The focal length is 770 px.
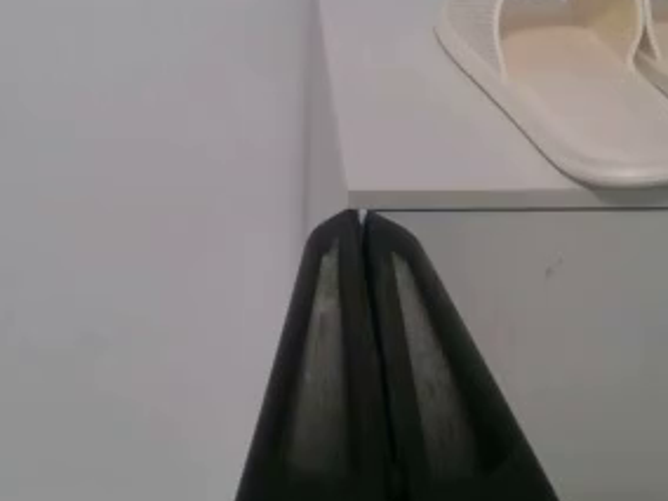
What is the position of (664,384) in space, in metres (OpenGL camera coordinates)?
(0.156, -0.064, -0.370)

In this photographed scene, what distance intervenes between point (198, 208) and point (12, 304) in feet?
0.61

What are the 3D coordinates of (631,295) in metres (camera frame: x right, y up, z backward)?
(0.124, -0.019, -0.329)

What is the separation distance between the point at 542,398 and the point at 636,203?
11.2cm

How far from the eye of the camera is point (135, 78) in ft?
1.71

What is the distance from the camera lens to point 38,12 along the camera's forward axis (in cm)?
48.7

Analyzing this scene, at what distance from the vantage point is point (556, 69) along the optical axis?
0.35 m

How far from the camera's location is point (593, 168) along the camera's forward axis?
0.29m

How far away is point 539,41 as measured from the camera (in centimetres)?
37.0

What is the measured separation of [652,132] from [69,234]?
0.43m

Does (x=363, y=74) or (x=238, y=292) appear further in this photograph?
(x=238, y=292)

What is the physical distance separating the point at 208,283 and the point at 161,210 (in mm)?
78

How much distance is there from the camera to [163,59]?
0.52m

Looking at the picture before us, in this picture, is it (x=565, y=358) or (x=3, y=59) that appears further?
(x=3, y=59)

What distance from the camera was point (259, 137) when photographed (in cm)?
55.3

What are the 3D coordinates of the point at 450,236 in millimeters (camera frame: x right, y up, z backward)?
(43, 5, -296)

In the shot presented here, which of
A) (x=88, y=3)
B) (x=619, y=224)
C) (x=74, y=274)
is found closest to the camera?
(x=619, y=224)

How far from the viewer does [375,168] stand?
29.0cm

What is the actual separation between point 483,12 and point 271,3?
0.19 m

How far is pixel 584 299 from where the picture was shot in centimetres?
32.8

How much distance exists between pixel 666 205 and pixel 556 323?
0.220ft

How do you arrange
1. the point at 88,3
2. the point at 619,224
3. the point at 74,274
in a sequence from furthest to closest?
the point at 74,274, the point at 88,3, the point at 619,224

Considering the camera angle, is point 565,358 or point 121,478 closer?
point 565,358
